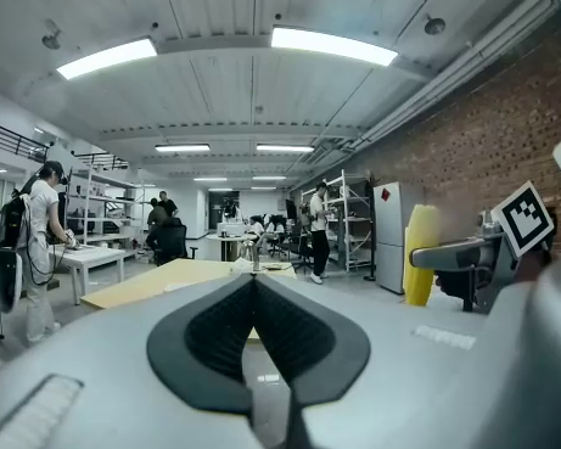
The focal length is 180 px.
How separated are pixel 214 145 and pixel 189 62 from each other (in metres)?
2.44

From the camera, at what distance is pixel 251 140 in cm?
363.5

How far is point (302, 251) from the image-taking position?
3.53 metres

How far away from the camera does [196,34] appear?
98.7cm

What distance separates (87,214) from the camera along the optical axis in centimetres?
205.9

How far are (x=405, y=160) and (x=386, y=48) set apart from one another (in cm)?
198.3

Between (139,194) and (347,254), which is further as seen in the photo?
(139,194)

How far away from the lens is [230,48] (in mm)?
1099

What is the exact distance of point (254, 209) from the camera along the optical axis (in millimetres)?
5353

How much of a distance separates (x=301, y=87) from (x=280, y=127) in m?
1.10

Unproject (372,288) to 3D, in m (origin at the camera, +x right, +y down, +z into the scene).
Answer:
(1.379, 0.988, 2.687)

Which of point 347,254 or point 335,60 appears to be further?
point 347,254

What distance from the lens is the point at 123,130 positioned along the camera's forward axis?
2482mm

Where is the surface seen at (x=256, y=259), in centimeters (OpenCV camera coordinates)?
(-16.8, 25.3, 130.7)

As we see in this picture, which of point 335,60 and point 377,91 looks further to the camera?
point 377,91

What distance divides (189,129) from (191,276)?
9.413 ft

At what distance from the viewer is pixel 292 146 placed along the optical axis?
3319 millimetres
